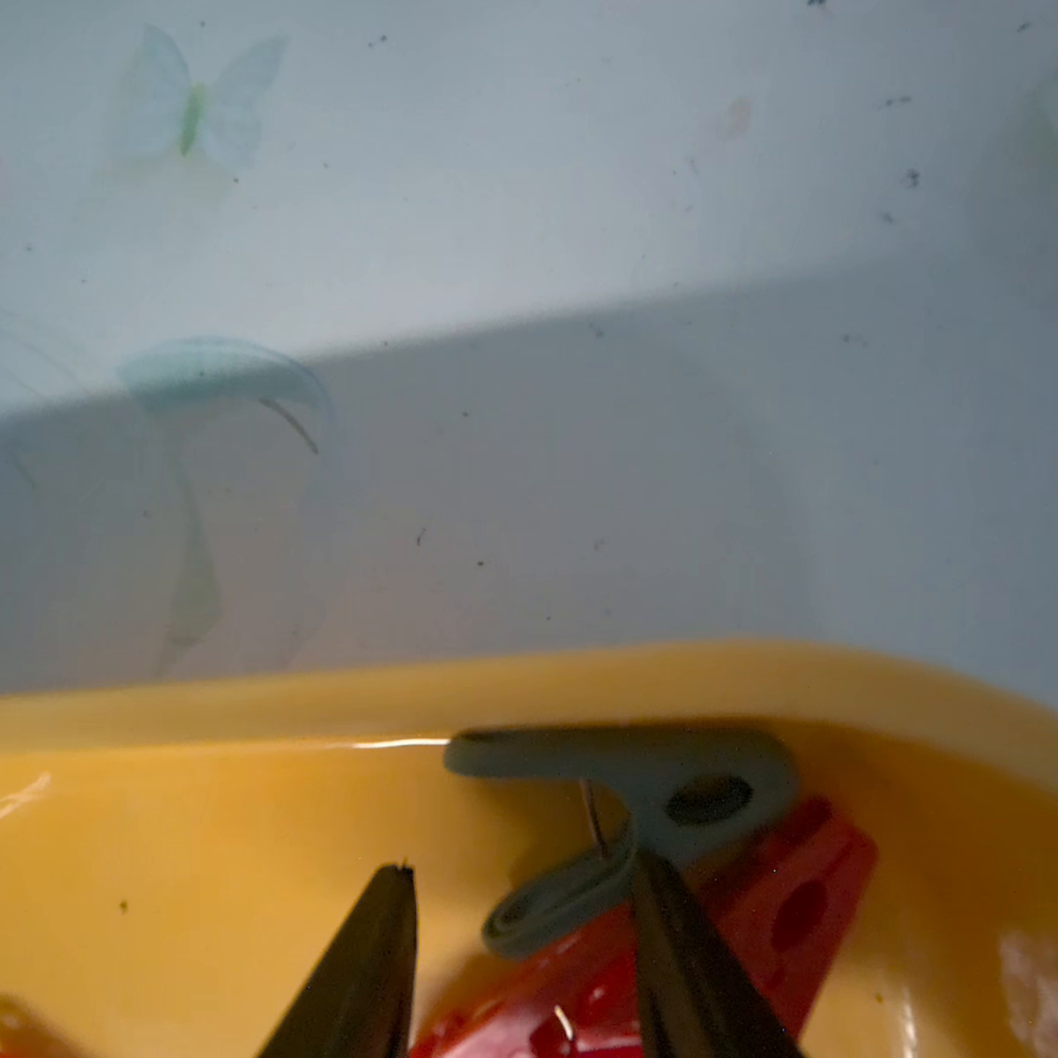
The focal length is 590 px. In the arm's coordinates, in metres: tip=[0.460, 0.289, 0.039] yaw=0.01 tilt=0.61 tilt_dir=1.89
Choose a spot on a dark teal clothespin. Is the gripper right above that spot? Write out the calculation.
Dark teal clothespin: at (704, 784)
Going straight down, the gripper lands at: (534, 841)
Error right in the image ≈ 0.031 m
Error up in the image ≈ 0.015 m
Image right, in the arm's axes = (cos(yaw), sin(yaw)) = (cos(0.01), sin(0.01)) = (1.000, 0.010)
Image up, in the arm's axes = (-sin(yaw), cos(yaw)) = (-0.010, 1.000)
Move = error right * image right + error up * image up = 0.031 * (1.000, 0.010) + 0.015 * (-0.010, 1.000) = (0.031, 0.015) m
Goal = tip + move = (0.460, 0.289) + (0.031, 0.015) = (0.491, 0.304) m
Length of the move = sqrt(0.031^2 + 0.015^2) = 0.034 m
Lined up (within 0.02 m)? 0.034 >= 0.02, so no
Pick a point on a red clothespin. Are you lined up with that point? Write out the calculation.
Red clothespin: at (779, 901)
Going straight down, the gripper lands at: (534, 841)
Error right in the image ≈ 0.042 m
Error up in the image ≈ -0.001 m
Image right, in the arm's axes = (cos(yaw), sin(yaw)) = (cos(0.01), sin(0.01)) = (1.000, 0.010)
Image up, in the arm's axes = (-sin(yaw), cos(yaw)) = (-0.010, 1.000)
Move = error right * image right + error up * image up = 0.042 * (1.000, 0.010) + (-0.001) * (-0.010, 1.000) = (0.042, -0.001) m
Goal = tip + move = (0.460, 0.289) + (0.042, -0.001) = (0.502, 0.288) m
Length of the move = sqrt(0.042^2 + (-0.001)^2) = 0.042 m
Lined up (within 0.02 m)? 0.042 >= 0.02, so no
